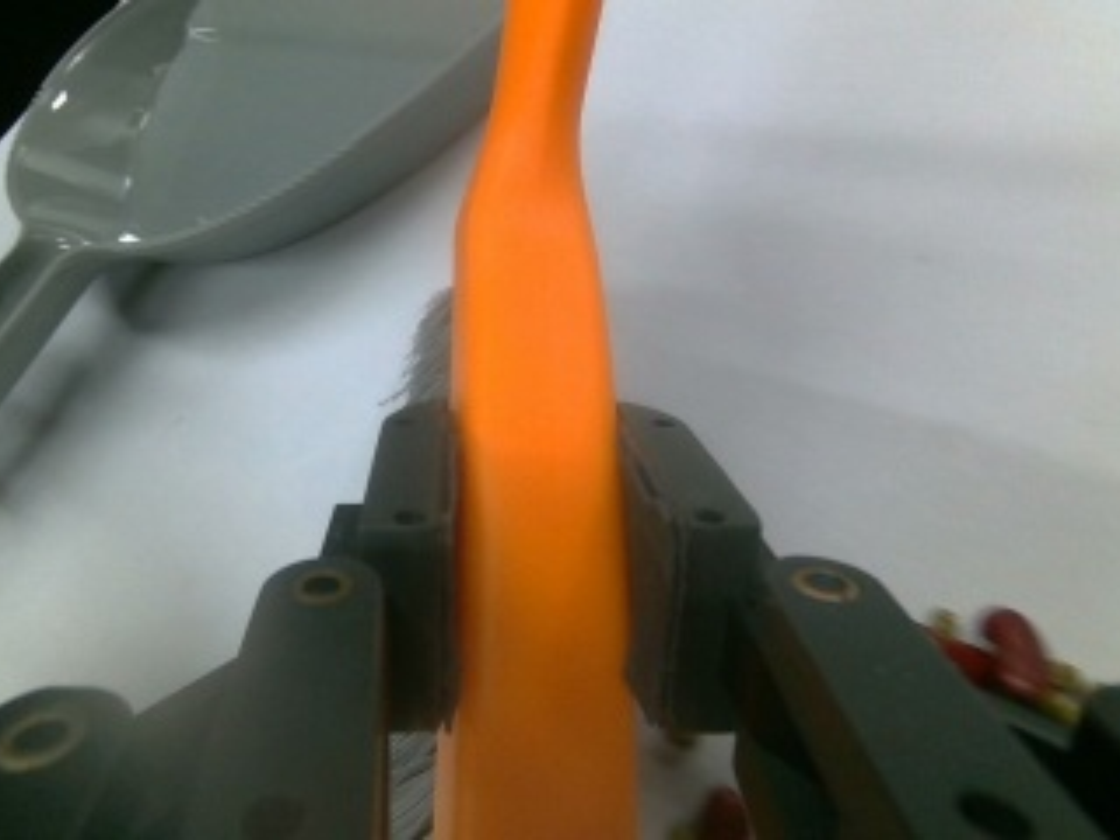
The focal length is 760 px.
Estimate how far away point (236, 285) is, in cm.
22.9
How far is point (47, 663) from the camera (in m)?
0.19
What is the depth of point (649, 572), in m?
0.08
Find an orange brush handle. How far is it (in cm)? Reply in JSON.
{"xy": [537, 778], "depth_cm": 7.1}
